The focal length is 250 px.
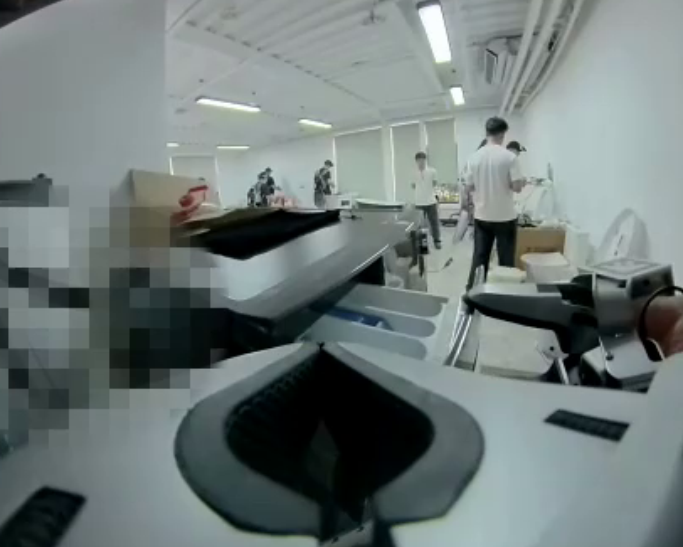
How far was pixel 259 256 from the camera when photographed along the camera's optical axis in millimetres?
380

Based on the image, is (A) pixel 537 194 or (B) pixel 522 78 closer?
(B) pixel 522 78

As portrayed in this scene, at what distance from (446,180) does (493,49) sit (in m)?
2.508

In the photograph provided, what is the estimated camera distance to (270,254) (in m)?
0.385

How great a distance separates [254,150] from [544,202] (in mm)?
5114

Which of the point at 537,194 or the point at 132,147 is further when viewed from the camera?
the point at 537,194

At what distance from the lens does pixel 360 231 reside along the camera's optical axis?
48.4 cm

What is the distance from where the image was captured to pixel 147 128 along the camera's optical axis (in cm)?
106.7

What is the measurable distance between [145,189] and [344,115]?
12.986ft

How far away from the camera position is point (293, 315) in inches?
8.79

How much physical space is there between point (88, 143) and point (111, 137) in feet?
0.448

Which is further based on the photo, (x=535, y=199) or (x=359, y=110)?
(x=359, y=110)

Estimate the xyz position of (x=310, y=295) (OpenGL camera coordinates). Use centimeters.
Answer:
(-2.8, -2.0, -23.5)

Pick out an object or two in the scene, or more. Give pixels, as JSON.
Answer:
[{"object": "drawer", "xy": [384, 310]}]

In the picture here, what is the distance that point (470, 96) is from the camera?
3.713 metres

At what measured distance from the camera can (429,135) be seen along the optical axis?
4.152m

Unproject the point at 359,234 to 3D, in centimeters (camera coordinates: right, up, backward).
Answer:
(3.3, 7.0, -46.0)

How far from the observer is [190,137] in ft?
12.796
